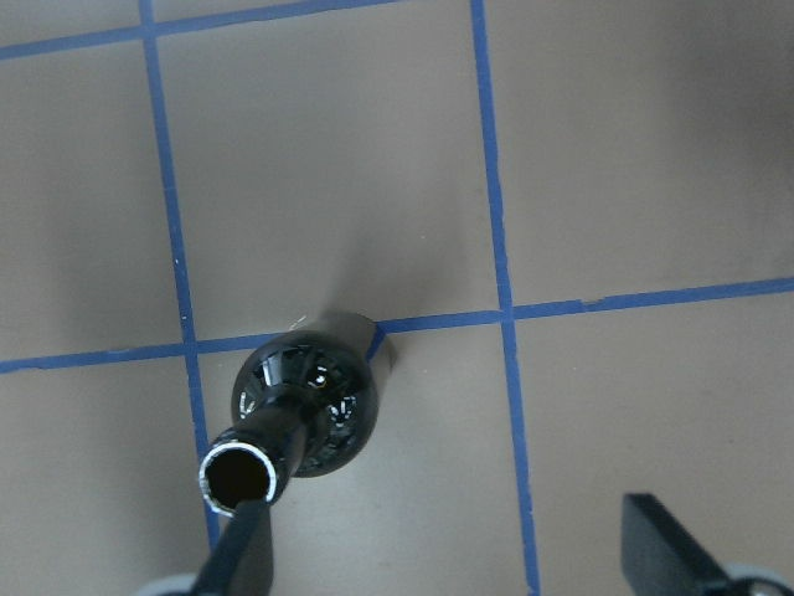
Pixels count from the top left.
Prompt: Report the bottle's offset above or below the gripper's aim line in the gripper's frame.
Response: 0.9cm up

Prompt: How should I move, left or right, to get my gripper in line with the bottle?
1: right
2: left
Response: 2

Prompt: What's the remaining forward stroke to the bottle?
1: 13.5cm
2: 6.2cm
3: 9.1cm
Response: 3

